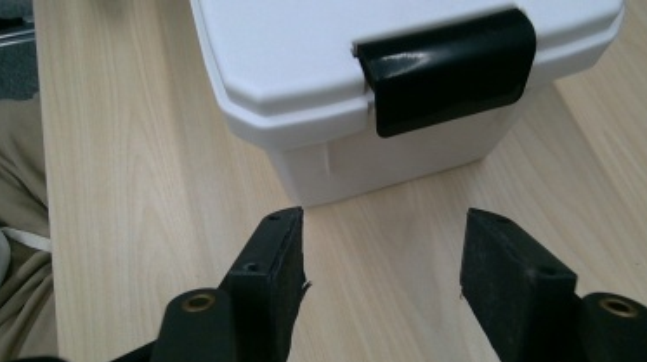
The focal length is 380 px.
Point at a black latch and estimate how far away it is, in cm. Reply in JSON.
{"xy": [448, 73], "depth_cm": 14.2}
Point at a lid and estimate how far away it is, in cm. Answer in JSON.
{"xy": [288, 82], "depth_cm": 13.7}
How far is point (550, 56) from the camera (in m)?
0.15
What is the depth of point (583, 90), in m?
0.31
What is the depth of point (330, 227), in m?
0.27
